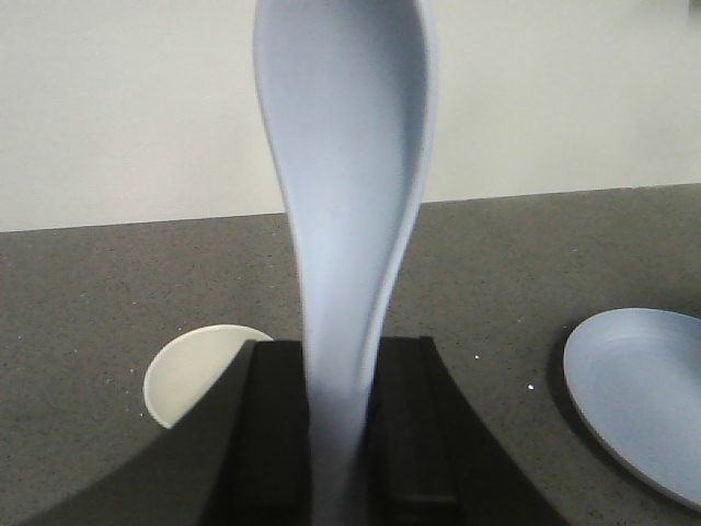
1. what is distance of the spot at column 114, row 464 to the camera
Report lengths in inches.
16.7
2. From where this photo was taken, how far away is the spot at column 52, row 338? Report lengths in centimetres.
53.0
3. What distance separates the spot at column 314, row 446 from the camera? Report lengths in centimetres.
9.7
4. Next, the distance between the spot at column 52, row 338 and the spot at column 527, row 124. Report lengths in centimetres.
62.6
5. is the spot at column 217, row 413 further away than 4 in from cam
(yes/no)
No.
